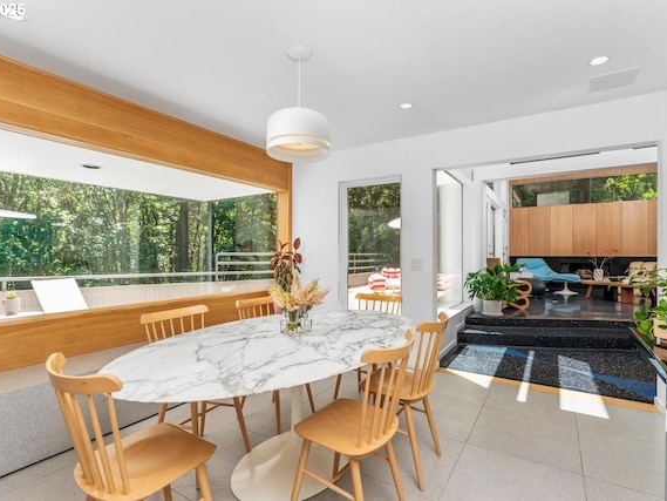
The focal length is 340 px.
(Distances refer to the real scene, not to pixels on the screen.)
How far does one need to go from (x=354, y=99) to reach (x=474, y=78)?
3.21 feet

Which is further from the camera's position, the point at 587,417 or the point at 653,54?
the point at 587,417

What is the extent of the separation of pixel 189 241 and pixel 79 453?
3189mm

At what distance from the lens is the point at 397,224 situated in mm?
4159

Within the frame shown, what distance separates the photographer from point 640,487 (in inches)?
71.8

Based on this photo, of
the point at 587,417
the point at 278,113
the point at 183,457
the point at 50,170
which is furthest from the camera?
the point at 50,170

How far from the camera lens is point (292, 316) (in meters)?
2.18

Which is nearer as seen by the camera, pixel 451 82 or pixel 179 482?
pixel 179 482

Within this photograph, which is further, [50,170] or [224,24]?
[50,170]

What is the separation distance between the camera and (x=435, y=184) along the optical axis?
3873 mm

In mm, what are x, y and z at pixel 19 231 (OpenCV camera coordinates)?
(-2537, -153, 2840)

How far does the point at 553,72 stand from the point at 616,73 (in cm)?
48

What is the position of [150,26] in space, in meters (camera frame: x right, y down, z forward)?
(-1.07, -1.32, 2.04)

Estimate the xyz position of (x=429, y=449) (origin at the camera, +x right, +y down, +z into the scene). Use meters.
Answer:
(0.65, 1.34, 2.24)

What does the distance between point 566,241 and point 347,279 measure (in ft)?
21.0

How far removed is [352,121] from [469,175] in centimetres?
330

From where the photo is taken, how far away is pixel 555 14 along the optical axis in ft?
6.12

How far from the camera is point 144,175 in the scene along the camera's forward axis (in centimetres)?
372

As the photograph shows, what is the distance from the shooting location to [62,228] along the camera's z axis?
10.5ft

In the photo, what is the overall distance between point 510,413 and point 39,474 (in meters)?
3.29

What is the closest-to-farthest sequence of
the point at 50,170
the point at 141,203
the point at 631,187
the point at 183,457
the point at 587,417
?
1. the point at 183,457
2. the point at 587,417
3. the point at 50,170
4. the point at 141,203
5. the point at 631,187

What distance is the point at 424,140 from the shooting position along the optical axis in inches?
152

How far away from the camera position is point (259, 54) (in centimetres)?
231
